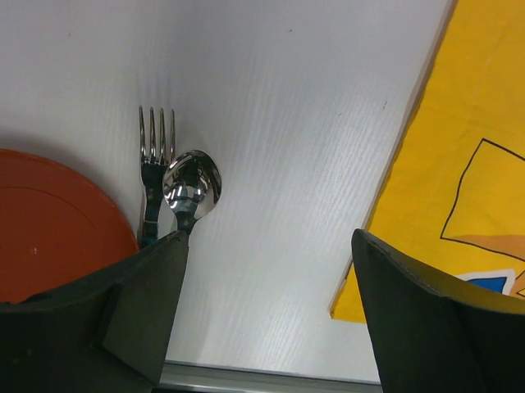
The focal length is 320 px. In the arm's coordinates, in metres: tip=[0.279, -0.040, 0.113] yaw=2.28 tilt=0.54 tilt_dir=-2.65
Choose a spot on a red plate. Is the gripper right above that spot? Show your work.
Red plate: pixel (64, 231)
Where the gripper would land: (253, 177)
Offset right in the picture ≈ -0.147 m
Offset up in the picture ≈ -0.037 m
Picture right, in the arm's axes = (cos(yaw), sin(yaw)) = (cos(2.28), sin(2.28)) = (-0.651, 0.759)
Picture up, in the arm's axes = (-sin(yaw), cos(yaw)) = (-0.759, -0.651)
Move = offset right × picture right + offset up × picture up = -0.147 × (-0.651, 0.759) + (-0.037) × (-0.759, -0.651) = (0.124, -0.087) m
Target = tip + move = (0.279, -0.040) + (0.124, -0.087) = (0.403, -0.127) m
Length of the move = √(0.124² + (-0.087)²) = 0.151 m
Lined up (within 0.02 m)? 0.151 ≥ 0.02, so no
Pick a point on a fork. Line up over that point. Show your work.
Fork: pixel (153, 164)
Where the gripper would land: (253, 177)
Offset right in the picture ≈ -0.071 m
Offset up in the picture ≈ 0.014 m
Picture right, in the arm's axes = (cos(yaw), sin(yaw)) = (cos(2.28), sin(2.28)) = (-0.651, 0.759)
Picture up, in the arm's axes = (-sin(yaw), cos(yaw)) = (-0.759, -0.651)
Move = offset right × picture right + offset up × picture up = -0.071 × (-0.651, 0.759) + 0.014 × (-0.759, -0.651) = (0.036, -0.063) m
Target = tip + move = (0.279, -0.040) + (0.036, -0.063) = (0.315, -0.103) m
Length of the move = √(0.036² + (-0.063)²) = 0.073 m
Lined up already (within 0.02 m)? 0.073 ≥ 0.02, so no
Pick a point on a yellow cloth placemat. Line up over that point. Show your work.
Yellow cloth placemat: pixel (449, 209)
Where the gripper would land: (253, 177)
Offset right in the picture ≈ 0.166 m
Offset up in the picture ≈ -0.035 m
Picture right, in the arm's axes = (cos(yaw), sin(yaw)) = (cos(2.28), sin(2.28)) = (-0.651, 0.759)
Picture up, in the arm's axes = (-sin(yaw), cos(yaw)) = (-0.759, -0.651)
Move = offset right × picture right + offset up × picture up = 0.166 × (-0.651, 0.759) + (-0.035) × (-0.759, -0.651) = (-0.082, 0.149) m
Target = tip + move = (0.279, -0.040) + (-0.082, 0.149) = (0.197, 0.109) m
Length of the move = √((-0.082)² + 0.149²) = 0.170 m
Lined up already (within 0.02 m)? 0.170 ≥ 0.02, so no
